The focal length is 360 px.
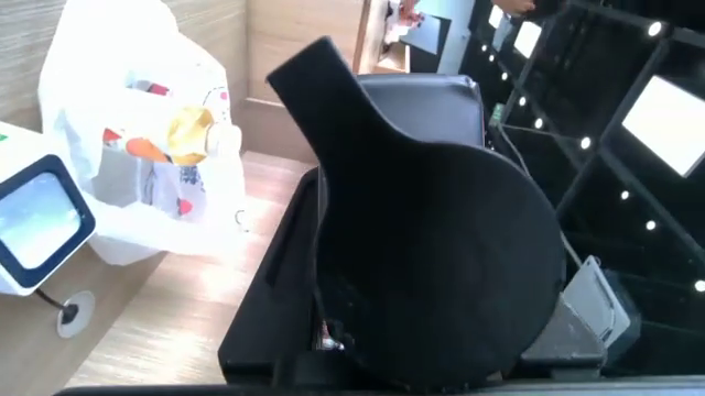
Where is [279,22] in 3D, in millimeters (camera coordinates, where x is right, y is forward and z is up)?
(-153, 754, 368)

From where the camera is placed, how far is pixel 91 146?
34.4cm

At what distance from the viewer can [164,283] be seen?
0.550 meters

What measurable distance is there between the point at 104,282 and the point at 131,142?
0.221 m

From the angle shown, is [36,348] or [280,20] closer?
[36,348]

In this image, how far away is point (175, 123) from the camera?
1.158 feet

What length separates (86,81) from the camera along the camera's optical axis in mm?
338

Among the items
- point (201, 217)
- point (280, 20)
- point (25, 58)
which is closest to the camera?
point (25, 58)

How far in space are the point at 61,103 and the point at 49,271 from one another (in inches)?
6.02

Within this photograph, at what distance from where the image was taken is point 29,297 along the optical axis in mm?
358

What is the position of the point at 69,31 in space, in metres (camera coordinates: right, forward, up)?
(-0.260, 0.328, 0.153)

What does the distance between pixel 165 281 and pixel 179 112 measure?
315 mm

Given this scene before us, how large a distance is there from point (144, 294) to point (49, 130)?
297mm

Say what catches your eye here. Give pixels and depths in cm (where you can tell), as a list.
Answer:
- bag (131, 76)
- pack (190, 134): 36.0 cm

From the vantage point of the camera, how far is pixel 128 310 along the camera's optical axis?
513mm

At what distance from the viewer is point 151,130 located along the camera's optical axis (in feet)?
1.165

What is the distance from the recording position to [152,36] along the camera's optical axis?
1.269 feet

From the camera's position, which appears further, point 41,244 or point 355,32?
point 355,32
